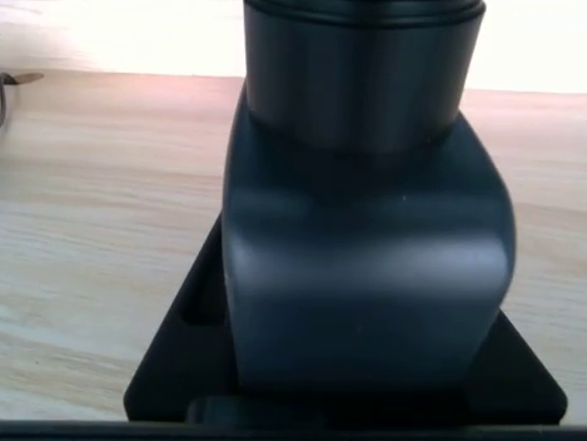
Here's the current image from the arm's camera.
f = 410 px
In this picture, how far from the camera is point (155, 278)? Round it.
23cm.
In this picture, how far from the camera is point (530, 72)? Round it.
41cm.
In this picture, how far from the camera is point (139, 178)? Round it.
32cm.
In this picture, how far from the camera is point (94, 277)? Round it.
23cm.
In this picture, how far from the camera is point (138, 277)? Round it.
23cm.
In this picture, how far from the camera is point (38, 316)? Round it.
21cm.
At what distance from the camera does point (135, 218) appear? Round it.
28cm.
